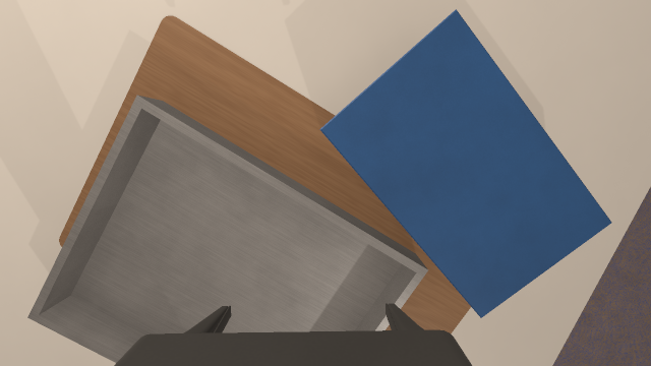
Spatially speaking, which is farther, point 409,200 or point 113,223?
point 113,223

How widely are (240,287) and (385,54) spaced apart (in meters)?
0.231

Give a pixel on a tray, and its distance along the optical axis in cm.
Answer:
(212,246), 24.3 cm

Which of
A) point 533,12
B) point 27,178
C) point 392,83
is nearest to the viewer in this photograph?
point 392,83

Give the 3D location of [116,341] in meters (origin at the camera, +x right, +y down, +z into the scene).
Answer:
(-0.177, 0.134, 0.238)

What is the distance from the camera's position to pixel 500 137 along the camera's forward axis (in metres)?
0.181

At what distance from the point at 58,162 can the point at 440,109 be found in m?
0.304

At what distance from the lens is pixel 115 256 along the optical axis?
245 mm

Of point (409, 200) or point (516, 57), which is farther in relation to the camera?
point (516, 57)

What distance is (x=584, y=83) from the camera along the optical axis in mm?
224

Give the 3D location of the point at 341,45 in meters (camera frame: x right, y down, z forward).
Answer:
(0.012, -0.108, 0.220)

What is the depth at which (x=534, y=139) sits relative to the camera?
7.14 inches

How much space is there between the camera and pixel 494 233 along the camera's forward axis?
0.191 metres

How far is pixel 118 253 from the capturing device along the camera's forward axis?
24.4cm

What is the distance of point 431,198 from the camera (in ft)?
0.616

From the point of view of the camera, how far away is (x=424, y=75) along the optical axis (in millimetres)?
175

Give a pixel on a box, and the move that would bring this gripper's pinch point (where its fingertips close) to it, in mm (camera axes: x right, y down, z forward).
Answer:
(466, 167), offset (101, -72, 47)

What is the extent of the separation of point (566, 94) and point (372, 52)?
15.9 cm

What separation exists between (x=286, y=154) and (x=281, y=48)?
0.083 metres
